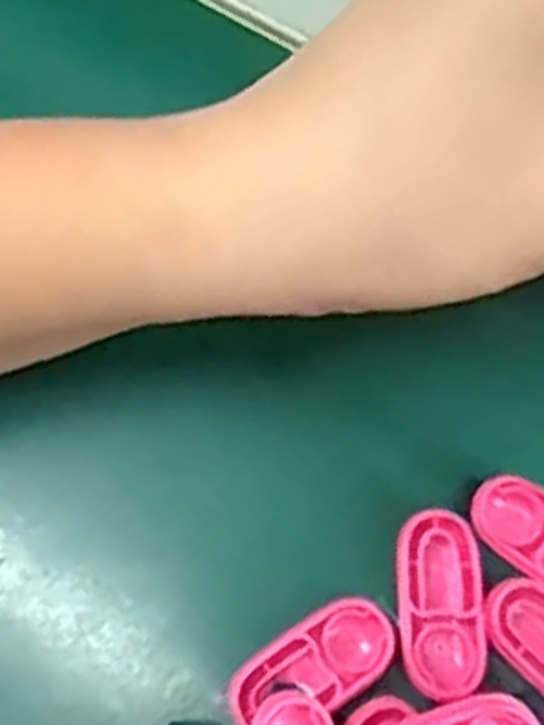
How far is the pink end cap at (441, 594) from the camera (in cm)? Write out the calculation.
Edge pixels: (434, 509), (447, 702)
Physical size ≈ 3.8 cm
Size in the image = sqrt((447 - 434)^2 + (702 - 509)^2) = 193 px
Focal length ≈ 1080 px
Distance from the camera = focal length * physical size / size in the image = 1080 * 3.8 / 193 = 21.3 cm
